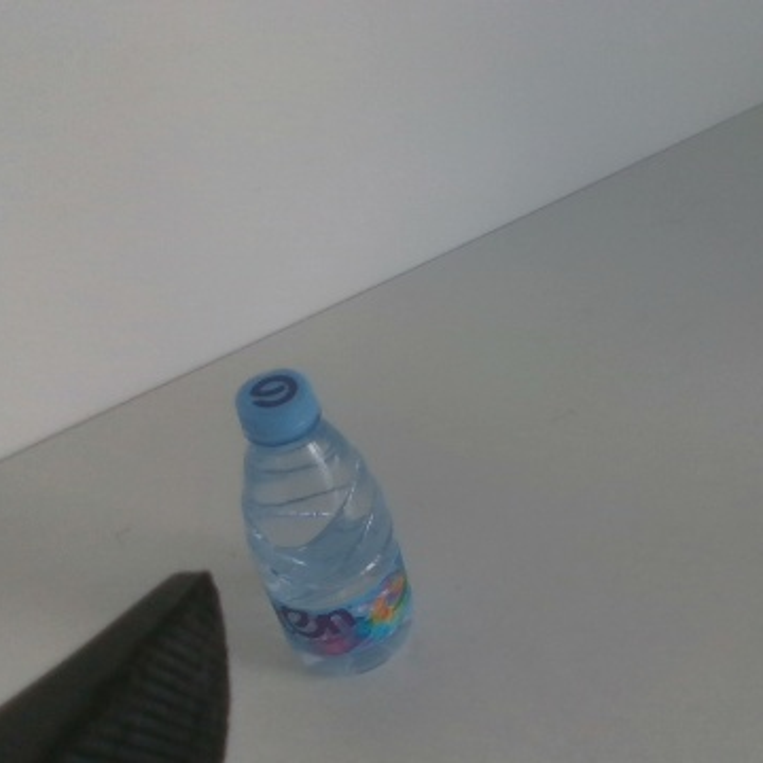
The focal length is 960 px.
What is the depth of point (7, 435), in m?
0.63
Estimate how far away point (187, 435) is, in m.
0.64
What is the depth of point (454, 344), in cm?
67.8
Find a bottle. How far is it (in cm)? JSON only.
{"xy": [314, 507], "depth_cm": 42.3}
